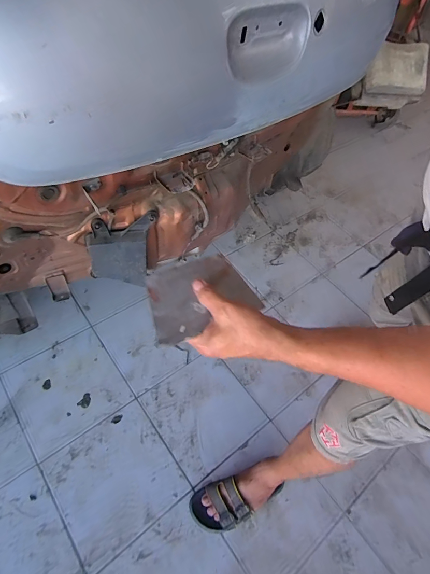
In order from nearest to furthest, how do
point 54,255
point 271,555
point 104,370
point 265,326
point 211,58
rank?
point 265,326 → point 211,58 → point 54,255 → point 271,555 → point 104,370

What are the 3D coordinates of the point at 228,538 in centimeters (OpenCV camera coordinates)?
(3.4, 65.6, 86.7)

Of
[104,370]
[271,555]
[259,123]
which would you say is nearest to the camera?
[259,123]

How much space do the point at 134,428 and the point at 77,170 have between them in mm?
782

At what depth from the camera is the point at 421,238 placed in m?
0.46

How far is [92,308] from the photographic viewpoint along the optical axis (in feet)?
3.83

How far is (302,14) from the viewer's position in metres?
0.51

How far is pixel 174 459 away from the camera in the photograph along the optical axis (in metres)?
0.94

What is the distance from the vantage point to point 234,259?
4.584ft

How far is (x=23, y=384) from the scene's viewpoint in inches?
38.75

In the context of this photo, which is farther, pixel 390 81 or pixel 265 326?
pixel 390 81

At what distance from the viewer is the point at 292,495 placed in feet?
3.02

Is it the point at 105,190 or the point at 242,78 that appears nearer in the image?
the point at 242,78

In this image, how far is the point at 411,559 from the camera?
2.871 ft

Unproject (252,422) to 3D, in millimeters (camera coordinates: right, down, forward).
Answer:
(114, 417, 1022)

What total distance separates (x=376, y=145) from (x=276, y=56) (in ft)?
5.95

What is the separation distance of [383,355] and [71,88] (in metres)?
0.45

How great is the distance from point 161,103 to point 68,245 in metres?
0.45

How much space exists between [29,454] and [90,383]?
0.759ft

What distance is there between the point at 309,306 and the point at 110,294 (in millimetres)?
765

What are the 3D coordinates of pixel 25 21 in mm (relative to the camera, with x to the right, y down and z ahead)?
(-186, -260, 316)

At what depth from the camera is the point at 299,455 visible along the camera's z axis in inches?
27.06

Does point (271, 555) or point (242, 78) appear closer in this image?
point (242, 78)
